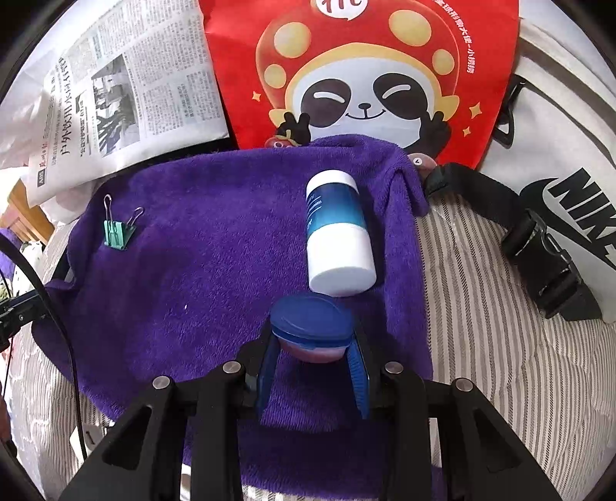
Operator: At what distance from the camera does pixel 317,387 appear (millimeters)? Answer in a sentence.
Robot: The photo places pixel 317,387 at a depth of 112 millimeters.
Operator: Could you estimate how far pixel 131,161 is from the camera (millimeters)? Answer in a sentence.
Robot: Looking through the camera, pixel 131,161 is about 174 millimeters away.
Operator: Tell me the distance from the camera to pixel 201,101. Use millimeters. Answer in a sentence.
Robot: The z-distance from the camera to pixel 201,101 is 154 millimeters.
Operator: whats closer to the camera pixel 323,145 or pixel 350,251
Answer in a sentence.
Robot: Of pixel 323,145 and pixel 350,251, the lower depth value goes to pixel 350,251.
